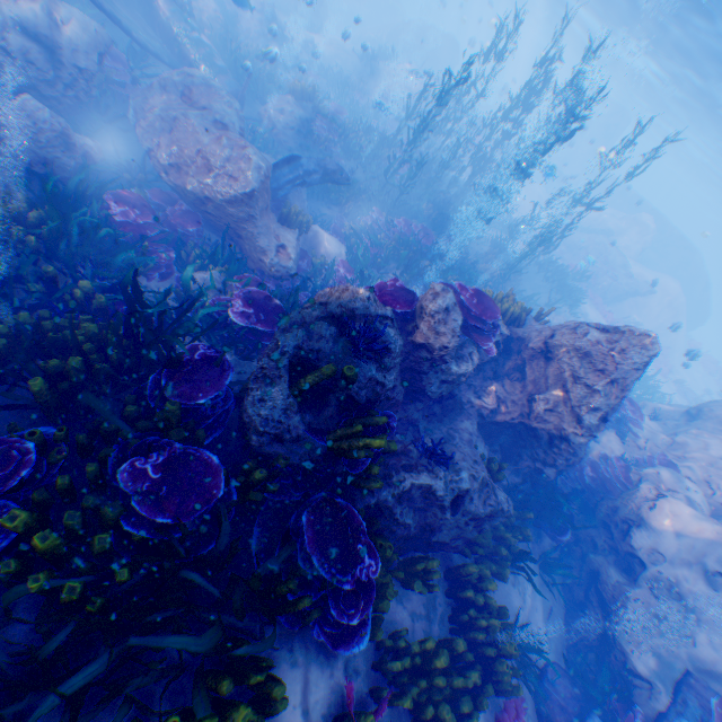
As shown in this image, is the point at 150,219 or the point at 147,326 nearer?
the point at 147,326

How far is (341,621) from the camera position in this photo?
3732mm

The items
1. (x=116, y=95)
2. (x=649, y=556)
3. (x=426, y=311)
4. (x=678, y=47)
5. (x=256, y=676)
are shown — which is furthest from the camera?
(x=678, y=47)

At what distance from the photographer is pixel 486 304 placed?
23.2 feet

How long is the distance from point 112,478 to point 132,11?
700 inches

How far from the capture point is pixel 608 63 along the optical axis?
121 feet

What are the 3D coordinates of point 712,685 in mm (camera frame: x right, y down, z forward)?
(7183, 6629, 7379)

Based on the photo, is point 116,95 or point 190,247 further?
point 116,95

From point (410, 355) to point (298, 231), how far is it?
20.5 feet

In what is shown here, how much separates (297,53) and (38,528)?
2843 centimetres

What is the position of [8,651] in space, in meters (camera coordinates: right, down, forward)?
(-2.75, 2.26, 2.81)

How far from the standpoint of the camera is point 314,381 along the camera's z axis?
4.20 meters

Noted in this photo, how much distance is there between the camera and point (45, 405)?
3.78 meters

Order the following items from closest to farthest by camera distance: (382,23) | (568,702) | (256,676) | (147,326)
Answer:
1. (256,676)
2. (147,326)
3. (568,702)
4. (382,23)

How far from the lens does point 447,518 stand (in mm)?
5223

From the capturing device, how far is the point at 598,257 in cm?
2809

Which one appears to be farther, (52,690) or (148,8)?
(148,8)

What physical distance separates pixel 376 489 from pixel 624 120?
52.6 m

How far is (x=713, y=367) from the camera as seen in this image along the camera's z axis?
32.7 m

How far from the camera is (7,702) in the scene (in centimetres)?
259

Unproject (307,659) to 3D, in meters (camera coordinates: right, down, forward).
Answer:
(-0.58, 3.23, 3.91)

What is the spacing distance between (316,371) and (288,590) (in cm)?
226

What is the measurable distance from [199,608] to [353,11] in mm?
53041
